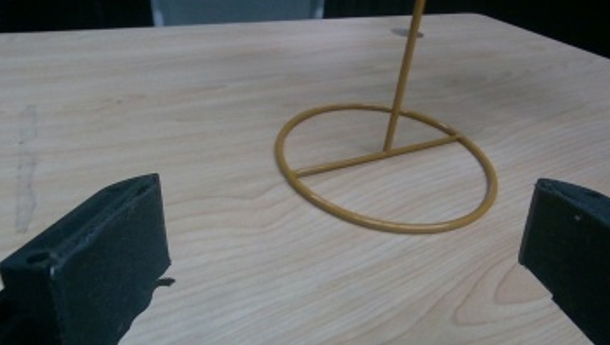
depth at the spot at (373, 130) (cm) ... 31
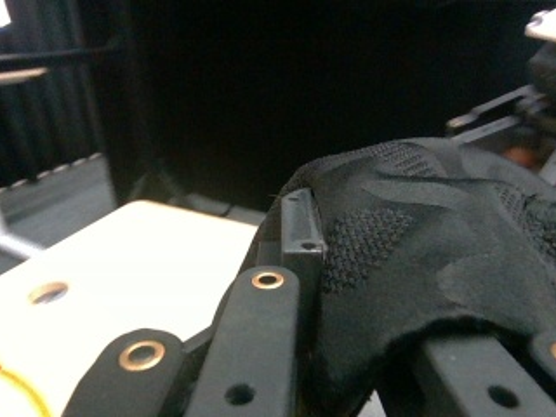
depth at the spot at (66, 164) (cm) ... 230
